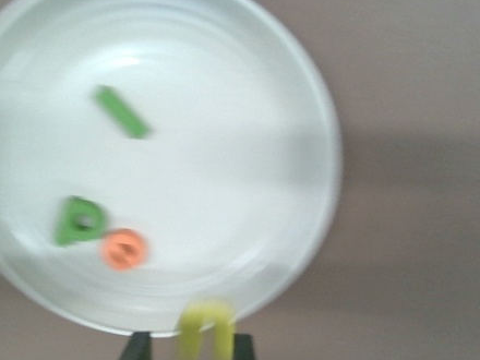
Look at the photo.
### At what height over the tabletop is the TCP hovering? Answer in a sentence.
To bring its tips level with the tabletop, the hand must descend 10.4 centimetres.

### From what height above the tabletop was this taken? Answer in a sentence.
The lens's height over the tabletop is 23.8 centimetres.

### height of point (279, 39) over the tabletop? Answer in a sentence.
Measured up from the tabletop, point (279, 39) is at 2.4 centimetres.

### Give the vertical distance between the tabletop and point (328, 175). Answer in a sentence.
Point (328, 175) is 2.0 centimetres above the tabletop.

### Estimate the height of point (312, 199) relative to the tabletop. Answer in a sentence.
Point (312, 199) is 1.6 centimetres above the tabletop.

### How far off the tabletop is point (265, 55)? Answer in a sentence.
Relative to the tabletop, the height of point (265, 55) is 1.5 centimetres.

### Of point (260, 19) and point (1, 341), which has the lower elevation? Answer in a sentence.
Of point (260, 19) and point (1, 341), point (1, 341) is lower.

